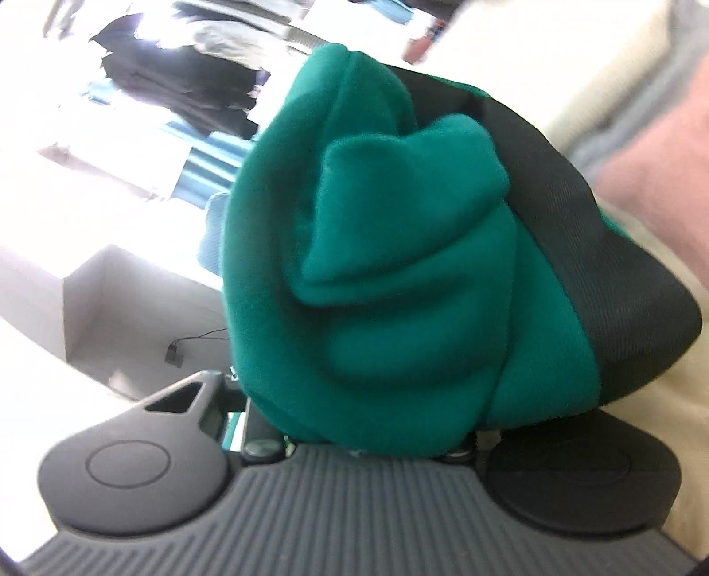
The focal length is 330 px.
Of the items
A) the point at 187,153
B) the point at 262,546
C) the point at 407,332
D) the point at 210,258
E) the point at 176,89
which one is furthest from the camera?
the point at 187,153

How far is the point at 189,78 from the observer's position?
89.0 centimetres

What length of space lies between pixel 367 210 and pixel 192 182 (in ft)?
7.14

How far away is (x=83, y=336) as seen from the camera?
3.464 feet

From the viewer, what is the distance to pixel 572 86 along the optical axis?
13.5 centimetres

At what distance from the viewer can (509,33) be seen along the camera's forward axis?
0.18 m

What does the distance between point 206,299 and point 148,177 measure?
3.450 ft

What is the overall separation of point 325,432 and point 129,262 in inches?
60.30

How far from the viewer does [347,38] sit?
1703 millimetres

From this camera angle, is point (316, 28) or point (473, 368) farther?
point (316, 28)

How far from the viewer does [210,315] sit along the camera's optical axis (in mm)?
1403

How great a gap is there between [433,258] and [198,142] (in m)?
2.16

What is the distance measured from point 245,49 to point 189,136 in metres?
0.83

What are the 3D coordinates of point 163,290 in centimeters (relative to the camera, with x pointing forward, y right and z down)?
(129.4, -89.2, 5.4)

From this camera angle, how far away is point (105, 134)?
1494 mm

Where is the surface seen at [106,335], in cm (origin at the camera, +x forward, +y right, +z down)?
(115.5, -116.5, 26.0)

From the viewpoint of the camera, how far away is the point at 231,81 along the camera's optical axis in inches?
40.33

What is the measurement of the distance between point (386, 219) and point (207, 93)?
1.26 meters

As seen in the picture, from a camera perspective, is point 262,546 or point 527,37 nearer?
point 262,546

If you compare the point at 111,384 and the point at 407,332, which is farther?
the point at 111,384

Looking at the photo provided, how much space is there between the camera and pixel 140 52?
2.473 feet

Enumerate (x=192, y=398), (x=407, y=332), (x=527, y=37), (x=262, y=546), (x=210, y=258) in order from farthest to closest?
(x=210, y=258)
(x=527, y=37)
(x=192, y=398)
(x=407, y=332)
(x=262, y=546)

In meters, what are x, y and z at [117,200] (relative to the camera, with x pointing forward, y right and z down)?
(1.405, -1.333, -0.425)
